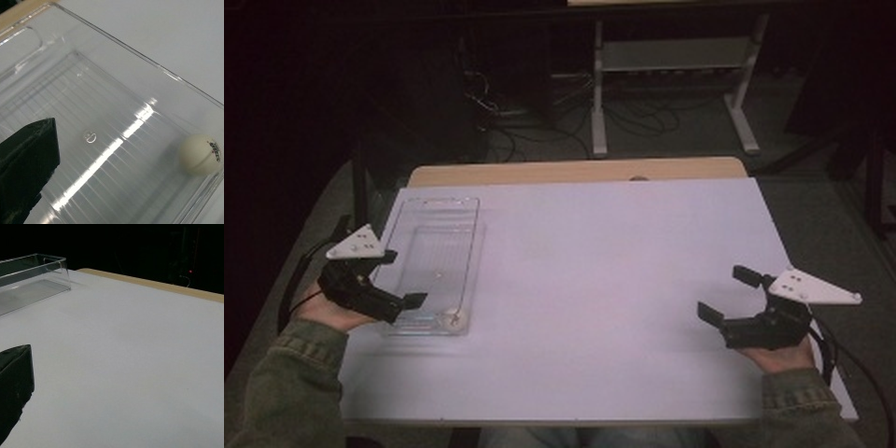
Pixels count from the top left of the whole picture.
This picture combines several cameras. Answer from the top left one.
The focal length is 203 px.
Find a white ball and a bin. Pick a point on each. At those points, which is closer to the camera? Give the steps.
White ball: pixel (201, 154), depth ≈ 17.7 cm
Bin: pixel (137, 60), depth ≈ 29.2 cm
Comparison: 17.7 < 29.2
Closer to the camera: white ball
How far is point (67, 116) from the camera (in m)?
0.254
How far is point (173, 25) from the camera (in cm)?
31.9
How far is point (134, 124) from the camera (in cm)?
24.2
